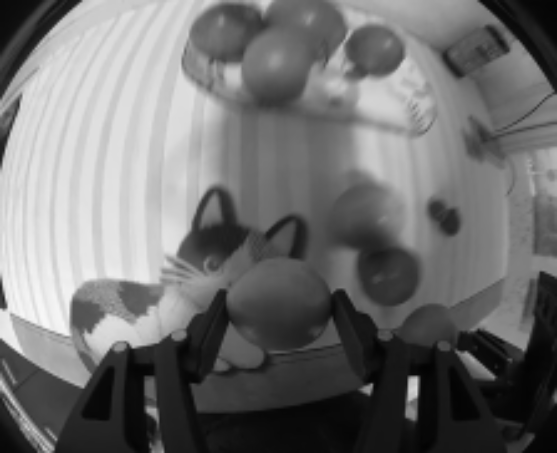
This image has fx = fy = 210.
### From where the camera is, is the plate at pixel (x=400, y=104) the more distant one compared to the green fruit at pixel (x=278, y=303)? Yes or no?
yes

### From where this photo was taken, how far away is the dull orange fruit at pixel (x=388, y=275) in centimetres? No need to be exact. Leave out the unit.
14

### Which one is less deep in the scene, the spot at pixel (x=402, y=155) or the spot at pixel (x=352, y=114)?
spot at pixel (x=352, y=114)

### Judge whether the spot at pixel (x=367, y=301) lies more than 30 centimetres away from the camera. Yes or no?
no

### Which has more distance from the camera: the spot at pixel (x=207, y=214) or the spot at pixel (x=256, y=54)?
spot at pixel (x=207, y=214)

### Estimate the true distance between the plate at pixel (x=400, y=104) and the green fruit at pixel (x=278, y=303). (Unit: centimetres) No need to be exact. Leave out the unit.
25

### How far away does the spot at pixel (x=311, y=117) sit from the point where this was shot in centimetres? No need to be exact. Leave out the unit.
17

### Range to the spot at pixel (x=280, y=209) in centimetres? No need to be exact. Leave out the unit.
17

